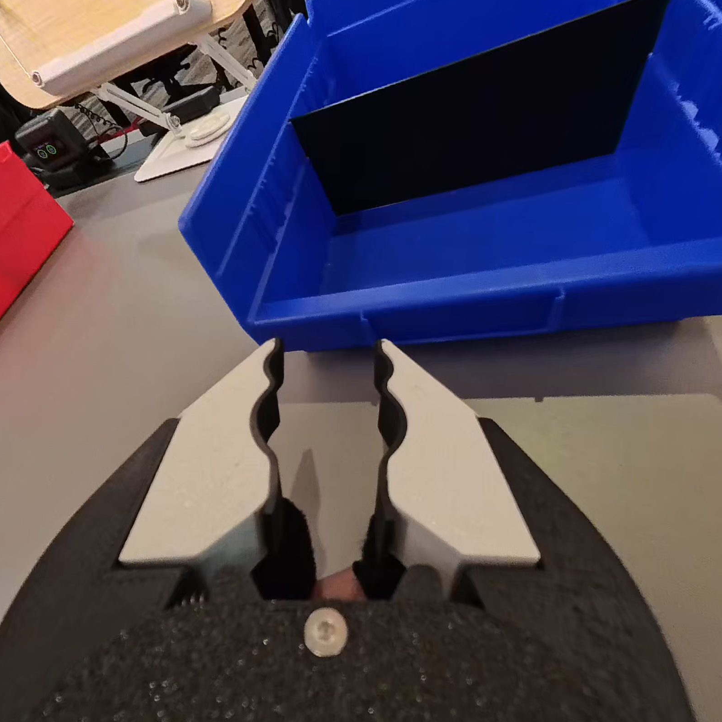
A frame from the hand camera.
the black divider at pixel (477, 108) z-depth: 22.6cm
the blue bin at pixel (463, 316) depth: 15.5cm
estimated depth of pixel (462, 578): 6.2cm
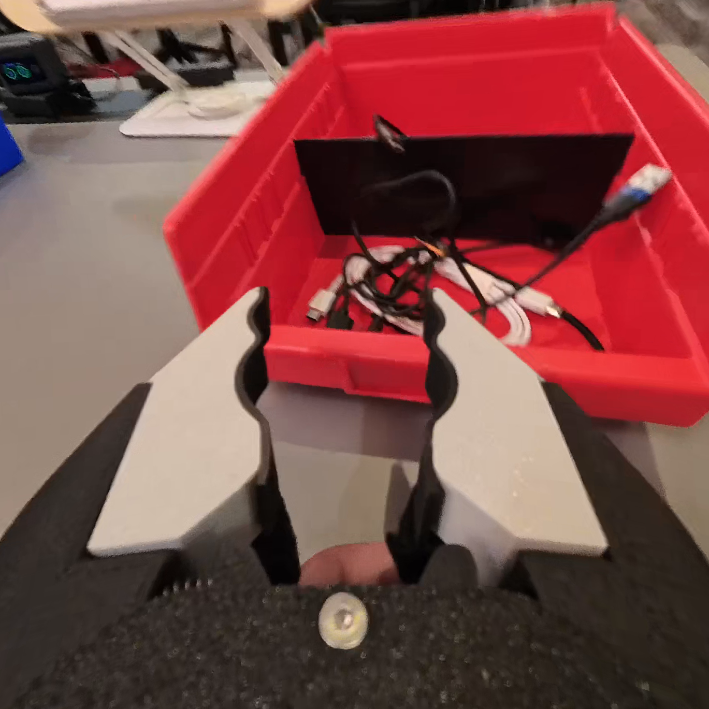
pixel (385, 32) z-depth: 31.8cm
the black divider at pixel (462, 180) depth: 25.8cm
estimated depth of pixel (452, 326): 11.0cm
